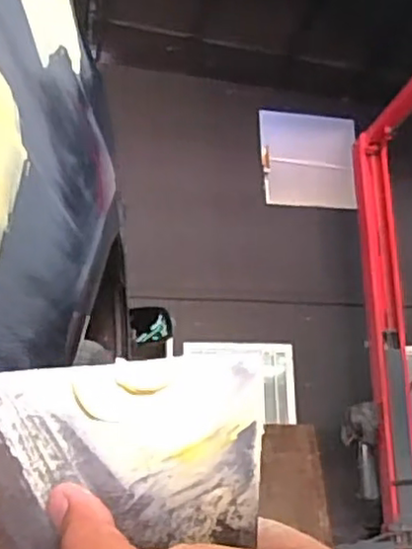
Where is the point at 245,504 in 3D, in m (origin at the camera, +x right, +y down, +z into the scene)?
(0.015, 0.087, 0.246)

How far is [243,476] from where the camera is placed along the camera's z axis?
0.25m

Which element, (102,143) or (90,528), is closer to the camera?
(90,528)

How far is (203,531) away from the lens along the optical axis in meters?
0.25

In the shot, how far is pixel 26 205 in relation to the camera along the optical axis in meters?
0.51

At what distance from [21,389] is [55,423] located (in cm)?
2.0

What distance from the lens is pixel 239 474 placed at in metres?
0.25

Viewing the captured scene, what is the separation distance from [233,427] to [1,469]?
0.10 metres

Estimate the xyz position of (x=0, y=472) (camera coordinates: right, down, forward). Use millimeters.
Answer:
(-82, 80, 267)

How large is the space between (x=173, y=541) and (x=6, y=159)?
0.31 m

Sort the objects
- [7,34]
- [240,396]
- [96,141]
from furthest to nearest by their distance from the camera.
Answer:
[96,141] → [7,34] → [240,396]

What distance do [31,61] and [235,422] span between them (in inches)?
16.43

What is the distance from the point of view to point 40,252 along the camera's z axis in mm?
546

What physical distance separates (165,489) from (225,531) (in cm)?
2.8

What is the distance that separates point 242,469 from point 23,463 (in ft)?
0.29

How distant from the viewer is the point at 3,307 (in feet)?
1.57

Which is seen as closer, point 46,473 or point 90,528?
point 90,528

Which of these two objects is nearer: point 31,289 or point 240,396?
point 240,396

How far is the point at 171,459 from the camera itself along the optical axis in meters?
0.25

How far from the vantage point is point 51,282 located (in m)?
0.57

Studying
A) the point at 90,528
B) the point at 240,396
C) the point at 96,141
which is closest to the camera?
the point at 90,528

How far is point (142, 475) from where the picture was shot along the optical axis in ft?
0.84

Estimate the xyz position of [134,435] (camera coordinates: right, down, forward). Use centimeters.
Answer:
(-2.8, 6.3, 25.8)
